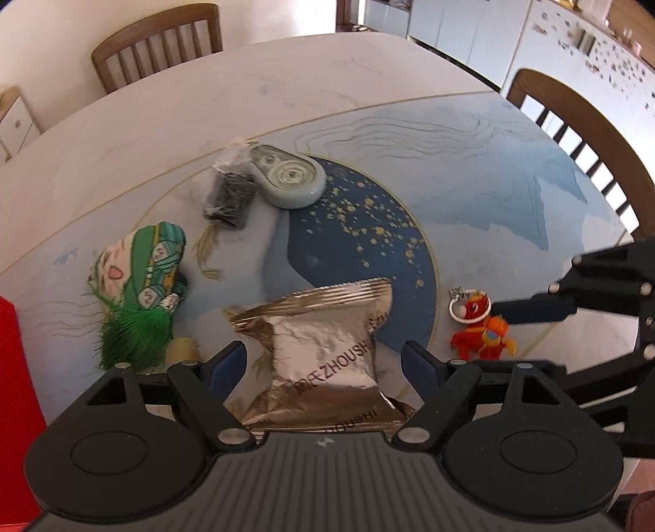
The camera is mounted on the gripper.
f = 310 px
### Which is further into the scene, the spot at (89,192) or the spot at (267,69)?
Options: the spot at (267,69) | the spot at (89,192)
the spot at (267,69)

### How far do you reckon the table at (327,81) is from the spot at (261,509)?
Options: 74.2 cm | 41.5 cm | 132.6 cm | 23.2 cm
41.5 cm

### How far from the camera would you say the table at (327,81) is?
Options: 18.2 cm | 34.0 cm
34.0 cm

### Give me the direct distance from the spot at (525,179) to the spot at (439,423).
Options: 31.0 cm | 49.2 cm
31.0 cm

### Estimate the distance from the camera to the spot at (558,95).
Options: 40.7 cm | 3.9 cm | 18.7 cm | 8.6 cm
40.7 cm

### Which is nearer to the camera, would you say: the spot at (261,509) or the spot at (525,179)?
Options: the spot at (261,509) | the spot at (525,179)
the spot at (261,509)

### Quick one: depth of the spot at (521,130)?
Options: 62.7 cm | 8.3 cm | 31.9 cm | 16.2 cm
31.9 cm

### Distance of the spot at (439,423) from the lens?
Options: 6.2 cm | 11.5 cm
6.2 cm

